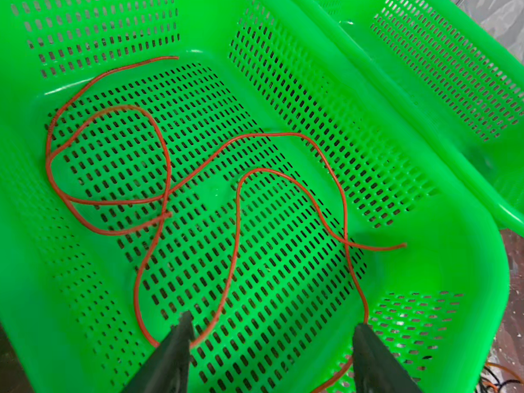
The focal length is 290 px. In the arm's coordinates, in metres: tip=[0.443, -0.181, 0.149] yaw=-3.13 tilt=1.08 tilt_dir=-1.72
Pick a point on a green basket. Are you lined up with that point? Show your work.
Green basket: pixel (495, 123)
Spot straight below the gripper: (213, 365)
Gap right in the image ≈ 0.350 m
Gap up in the image ≈ 0.263 m
Image right, in the arm's axes = (cos(yaw), sin(yaw)) = (cos(-3.13), sin(-3.13)) = (-1.000, -0.012)
Image up, in the arm's axes = (-sin(yaw), cos(yaw)) = (0.012, -1.000)
Move = gap right * image right + gap up * image up = 0.350 * (-1.000, -0.012) + 0.263 * (0.012, -1.000) = (-0.347, -0.267) m
Goal = tip + move = (0.443, -0.181) + (-0.347, -0.267) = (0.096, -0.448) m
Length of the move = sqrt((-0.347)^2 + (-0.267)^2) = 0.438 m
Lined up (within 0.02 m)? 0.438 >= 0.02, so no
